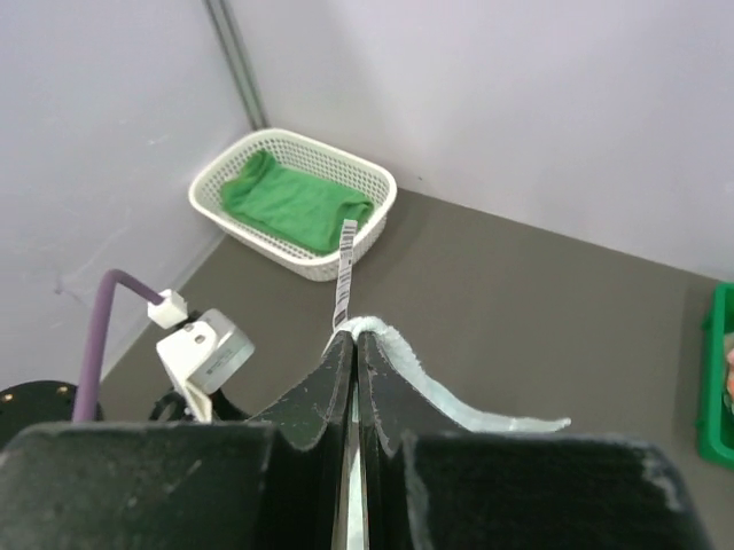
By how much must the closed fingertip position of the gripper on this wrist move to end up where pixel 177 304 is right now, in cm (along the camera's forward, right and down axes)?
(14.5, -12.1, -0.3)

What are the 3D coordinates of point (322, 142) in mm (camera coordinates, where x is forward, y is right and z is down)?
(876, -86, -266)

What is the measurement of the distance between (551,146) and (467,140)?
0.419 ft

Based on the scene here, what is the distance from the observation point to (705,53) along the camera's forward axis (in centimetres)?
47.3

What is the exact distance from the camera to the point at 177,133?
755 millimetres

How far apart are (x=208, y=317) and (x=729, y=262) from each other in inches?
28.52

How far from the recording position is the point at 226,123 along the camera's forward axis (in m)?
0.84

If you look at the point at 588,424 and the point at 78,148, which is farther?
the point at 78,148

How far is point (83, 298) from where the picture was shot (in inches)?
27.77

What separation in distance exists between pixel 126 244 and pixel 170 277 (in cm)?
10.3

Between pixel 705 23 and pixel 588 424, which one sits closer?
pixel 705 23

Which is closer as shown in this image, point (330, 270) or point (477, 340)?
point (477, 340)

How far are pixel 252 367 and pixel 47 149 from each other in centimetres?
40.6

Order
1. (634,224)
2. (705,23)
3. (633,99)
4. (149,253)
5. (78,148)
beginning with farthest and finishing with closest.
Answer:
1. (149,253)
2. (634,224)
3. (78,148)
4. (633,99)
5. (705,23)

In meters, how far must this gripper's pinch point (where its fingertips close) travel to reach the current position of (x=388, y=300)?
0.57

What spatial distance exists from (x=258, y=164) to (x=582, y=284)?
0.63 m

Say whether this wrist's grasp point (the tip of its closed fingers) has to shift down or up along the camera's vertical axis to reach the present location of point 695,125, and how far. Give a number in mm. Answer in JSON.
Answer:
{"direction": "up", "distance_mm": 203}

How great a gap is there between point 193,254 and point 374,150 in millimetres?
388

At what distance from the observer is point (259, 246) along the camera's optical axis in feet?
2.41

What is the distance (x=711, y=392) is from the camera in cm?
52.7

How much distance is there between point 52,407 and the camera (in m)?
0.22

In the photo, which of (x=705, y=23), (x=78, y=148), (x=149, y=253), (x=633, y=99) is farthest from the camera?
(x=149, y=253)

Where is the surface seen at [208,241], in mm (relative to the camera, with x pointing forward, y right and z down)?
(849, -300, -71)

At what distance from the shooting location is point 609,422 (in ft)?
1.88

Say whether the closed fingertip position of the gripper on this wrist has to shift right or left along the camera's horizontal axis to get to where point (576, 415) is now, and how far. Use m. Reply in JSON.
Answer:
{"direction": "right", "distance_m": 0.278}

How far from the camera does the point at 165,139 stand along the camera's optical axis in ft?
2.43

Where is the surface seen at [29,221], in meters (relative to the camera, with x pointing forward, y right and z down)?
(0.599, -0.456, -0.077)
